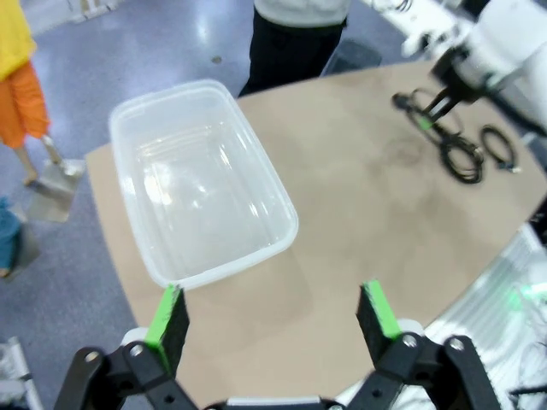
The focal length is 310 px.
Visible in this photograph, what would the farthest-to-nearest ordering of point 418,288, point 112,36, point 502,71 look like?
point 112,36, point 418,288, point 502,71

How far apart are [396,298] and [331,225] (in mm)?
177

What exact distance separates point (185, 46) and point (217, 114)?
1.910 metres

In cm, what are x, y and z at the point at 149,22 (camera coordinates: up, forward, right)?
(159.5, 214.3, -103.8)

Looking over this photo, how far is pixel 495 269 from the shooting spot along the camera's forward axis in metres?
0.731

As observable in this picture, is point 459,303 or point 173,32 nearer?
point 459,303

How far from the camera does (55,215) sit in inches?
52.89

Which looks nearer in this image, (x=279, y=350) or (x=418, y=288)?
(x=279, y=350)

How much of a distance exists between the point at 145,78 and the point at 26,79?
987 mm

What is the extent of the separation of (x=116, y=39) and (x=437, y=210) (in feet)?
8.330

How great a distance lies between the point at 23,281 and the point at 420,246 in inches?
65.93

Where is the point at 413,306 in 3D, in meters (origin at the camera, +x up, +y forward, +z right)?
(-0.170, 0.501, 0.252)

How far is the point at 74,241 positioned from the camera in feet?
4.294

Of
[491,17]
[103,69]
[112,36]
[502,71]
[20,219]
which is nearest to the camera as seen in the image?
[491,17]

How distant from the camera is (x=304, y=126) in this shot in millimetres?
643

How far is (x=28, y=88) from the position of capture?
3.191ft

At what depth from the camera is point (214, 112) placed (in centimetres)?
54.9

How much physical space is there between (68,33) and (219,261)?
2861mm

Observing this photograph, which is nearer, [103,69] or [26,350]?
[26,350]

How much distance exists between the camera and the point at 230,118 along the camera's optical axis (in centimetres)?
50.8

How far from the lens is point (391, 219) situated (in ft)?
1.881

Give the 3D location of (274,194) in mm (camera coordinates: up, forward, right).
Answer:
(24, 440, 3)

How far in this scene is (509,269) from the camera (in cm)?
74.0
